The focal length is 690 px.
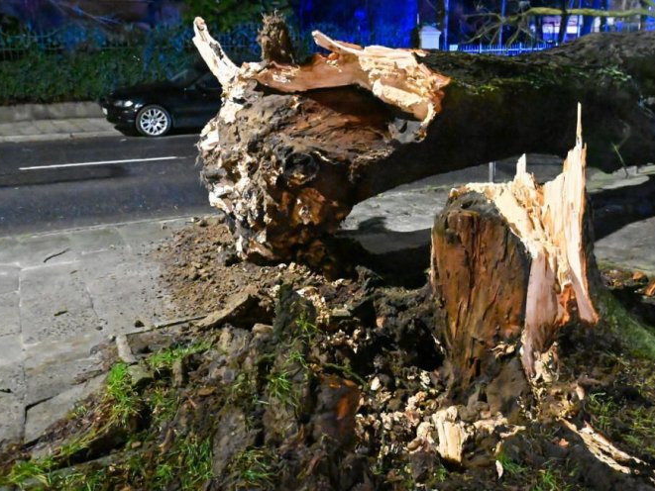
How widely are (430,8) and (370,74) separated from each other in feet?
65.2

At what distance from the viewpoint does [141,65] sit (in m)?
18.1

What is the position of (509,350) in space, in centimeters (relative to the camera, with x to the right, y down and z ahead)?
(93, 54, 345)

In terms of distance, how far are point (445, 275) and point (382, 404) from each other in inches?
30.2

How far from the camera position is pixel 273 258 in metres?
5.67

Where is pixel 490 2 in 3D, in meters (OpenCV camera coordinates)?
(5.34, -8.00, 22.32)

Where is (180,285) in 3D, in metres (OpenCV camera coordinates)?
(-1.18, 0.32, 5.67)

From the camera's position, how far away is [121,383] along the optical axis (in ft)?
12.5

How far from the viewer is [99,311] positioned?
5.27m

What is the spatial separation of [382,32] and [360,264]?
683 inches

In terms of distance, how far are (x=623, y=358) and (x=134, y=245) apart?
4785 mm

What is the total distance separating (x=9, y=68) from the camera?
54.5 ft

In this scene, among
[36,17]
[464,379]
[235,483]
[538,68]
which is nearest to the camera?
[235,483]

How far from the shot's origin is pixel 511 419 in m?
3.16

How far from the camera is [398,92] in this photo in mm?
4901

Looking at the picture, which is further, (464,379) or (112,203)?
(112,203)

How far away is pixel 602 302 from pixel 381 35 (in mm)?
18985

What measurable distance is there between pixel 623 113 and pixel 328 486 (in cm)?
547

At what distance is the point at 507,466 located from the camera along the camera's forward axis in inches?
112

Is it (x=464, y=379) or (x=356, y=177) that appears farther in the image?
(x=356, y=177)

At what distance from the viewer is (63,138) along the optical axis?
14906 mm

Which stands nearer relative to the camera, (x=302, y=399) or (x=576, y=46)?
(x=302, y=399)

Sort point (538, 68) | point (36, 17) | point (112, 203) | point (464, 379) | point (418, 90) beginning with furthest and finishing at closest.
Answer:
point (36, 17) → point (112, 203) → point (538, 68) → point (418, 90) → point (464, 379)
